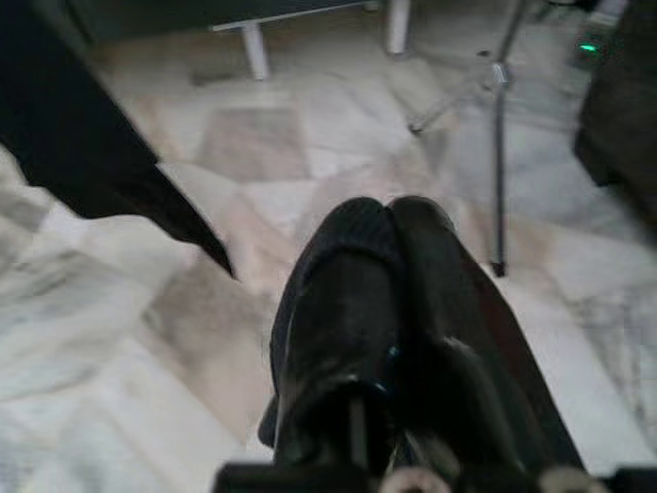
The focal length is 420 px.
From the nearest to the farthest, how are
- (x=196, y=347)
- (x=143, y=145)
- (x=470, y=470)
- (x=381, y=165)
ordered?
1. (x=470, y=470)
2. (x=143, y=145)
3. (x=196, y=347)
4. (x=381, y=165)

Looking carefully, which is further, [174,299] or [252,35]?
[252,35]

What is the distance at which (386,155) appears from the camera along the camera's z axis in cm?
100.0

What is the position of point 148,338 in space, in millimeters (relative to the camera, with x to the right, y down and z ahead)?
(-350, 187, 808)

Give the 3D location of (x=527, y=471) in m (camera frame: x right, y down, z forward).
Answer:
(0.033, 0.038, 0.068)

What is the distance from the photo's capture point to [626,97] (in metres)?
0.785

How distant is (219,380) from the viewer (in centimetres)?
75.8

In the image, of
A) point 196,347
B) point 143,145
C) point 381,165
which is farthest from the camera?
point 381,165

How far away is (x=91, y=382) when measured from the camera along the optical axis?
30.53 inches

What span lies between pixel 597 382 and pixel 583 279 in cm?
19.6

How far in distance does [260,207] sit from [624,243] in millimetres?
767

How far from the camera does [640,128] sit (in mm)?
767

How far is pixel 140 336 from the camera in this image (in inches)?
31.89

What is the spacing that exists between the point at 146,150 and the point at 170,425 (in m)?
0.531

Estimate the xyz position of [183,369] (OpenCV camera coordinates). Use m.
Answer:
(-0.270, 0.236, 0.774)

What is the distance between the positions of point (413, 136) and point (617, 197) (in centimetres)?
46.7

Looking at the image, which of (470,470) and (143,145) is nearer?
(470,470)

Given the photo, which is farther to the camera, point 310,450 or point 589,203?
point 589,203

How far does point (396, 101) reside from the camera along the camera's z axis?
1.099 meters

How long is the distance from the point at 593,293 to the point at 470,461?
87.6 centimetres

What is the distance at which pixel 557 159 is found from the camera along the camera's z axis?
962 mm

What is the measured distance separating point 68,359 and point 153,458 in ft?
0.882

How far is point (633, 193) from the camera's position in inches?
33.27
